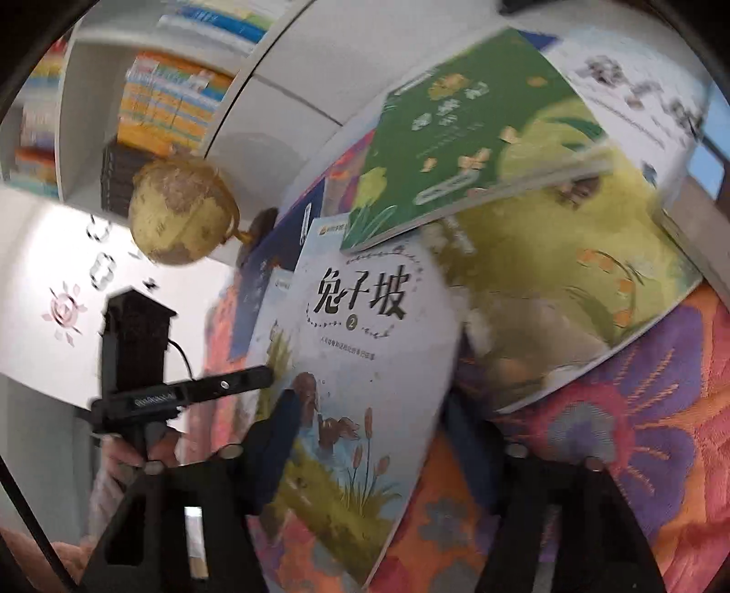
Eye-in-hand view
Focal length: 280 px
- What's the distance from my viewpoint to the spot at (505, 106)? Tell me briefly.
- Approximately 10.3 cm.
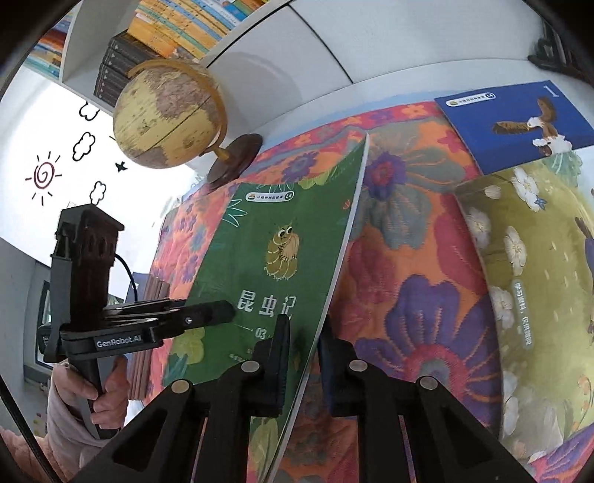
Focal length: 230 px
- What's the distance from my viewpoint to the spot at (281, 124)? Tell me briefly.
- Approximately 33.9 cm.
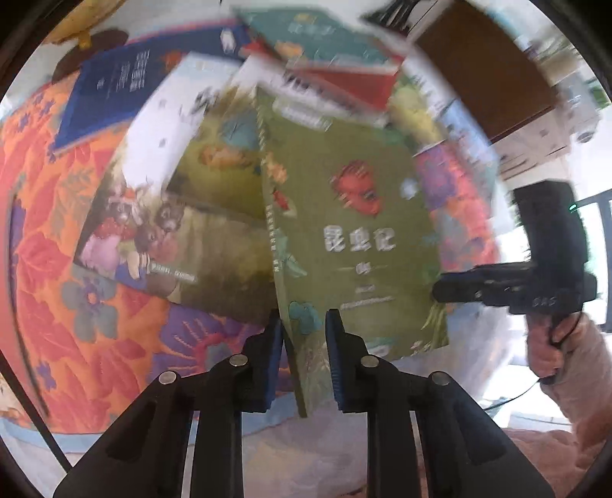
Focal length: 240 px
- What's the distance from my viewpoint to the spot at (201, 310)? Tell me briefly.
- Approximately 13.8 cm.
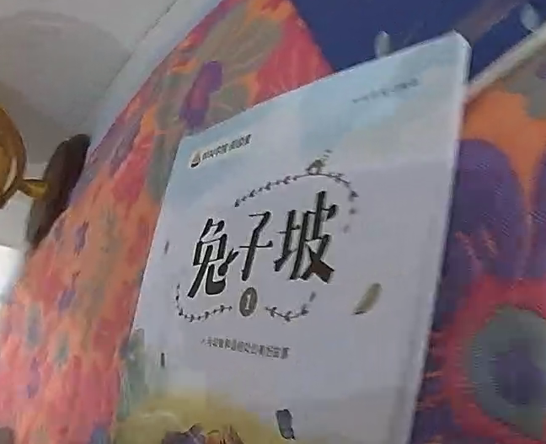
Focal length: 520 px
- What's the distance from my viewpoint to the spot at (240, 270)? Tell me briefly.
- Approximately 19.7 cm.
